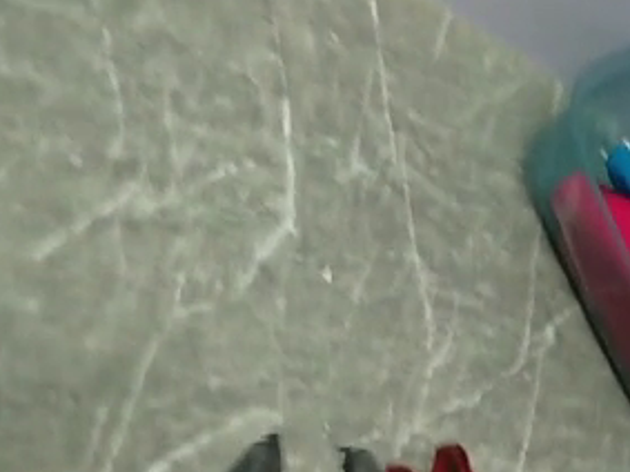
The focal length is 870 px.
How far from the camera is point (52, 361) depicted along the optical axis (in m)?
0.446

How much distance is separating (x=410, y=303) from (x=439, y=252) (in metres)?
0.060

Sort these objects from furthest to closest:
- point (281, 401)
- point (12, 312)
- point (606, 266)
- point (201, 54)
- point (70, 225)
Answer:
point (606, 266) > point (201, 54) > point (281, 401) > point (70, 225) > point (12, 312)

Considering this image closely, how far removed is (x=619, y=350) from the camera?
2.405 ft

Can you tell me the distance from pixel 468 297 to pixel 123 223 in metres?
0.284

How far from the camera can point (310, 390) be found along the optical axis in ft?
1.773

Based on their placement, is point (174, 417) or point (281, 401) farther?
point (281, 401)

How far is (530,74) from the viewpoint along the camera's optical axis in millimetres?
830

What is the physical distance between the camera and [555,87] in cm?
85.2

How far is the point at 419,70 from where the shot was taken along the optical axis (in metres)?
0.726

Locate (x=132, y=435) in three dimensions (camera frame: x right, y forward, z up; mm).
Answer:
(-97, 457, -106)

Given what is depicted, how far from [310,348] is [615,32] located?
0.454m

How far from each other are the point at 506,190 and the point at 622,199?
9.5cm

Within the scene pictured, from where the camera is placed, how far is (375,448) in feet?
1.820

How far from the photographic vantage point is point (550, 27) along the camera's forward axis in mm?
805

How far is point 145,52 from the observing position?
21.98 inches

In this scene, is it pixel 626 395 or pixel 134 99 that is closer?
pixel 134 99

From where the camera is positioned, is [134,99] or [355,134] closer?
[134,99]

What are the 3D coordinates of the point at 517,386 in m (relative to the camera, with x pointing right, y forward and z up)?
(0.158, 0.665, -0.117)

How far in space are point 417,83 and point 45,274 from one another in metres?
0.368

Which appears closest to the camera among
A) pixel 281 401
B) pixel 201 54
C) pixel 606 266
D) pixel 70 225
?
pixel 70 225

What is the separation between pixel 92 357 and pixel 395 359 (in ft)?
0.720

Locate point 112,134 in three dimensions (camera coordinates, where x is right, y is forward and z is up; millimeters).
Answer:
(-117, 521, 57)
